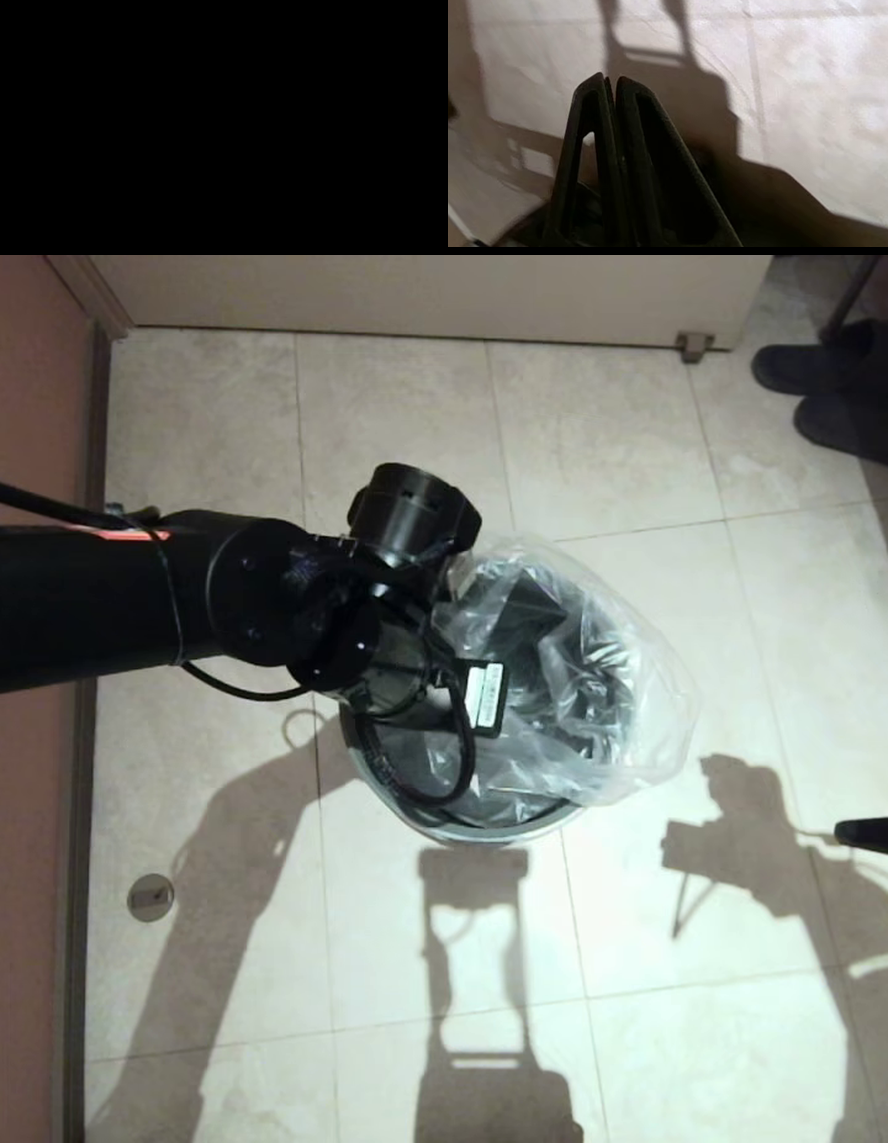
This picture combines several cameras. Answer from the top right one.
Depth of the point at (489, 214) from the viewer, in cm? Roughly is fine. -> 113 cm from the camera.
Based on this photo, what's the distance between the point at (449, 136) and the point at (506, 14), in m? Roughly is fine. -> Just about 0.42 m.
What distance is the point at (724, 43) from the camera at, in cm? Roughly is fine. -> Maybe 58 cm.
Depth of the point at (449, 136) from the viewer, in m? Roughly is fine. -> I'd say 1.01 m.
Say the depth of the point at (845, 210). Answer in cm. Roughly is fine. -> It's about 64 cm away.
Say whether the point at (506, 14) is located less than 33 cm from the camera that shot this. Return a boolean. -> False
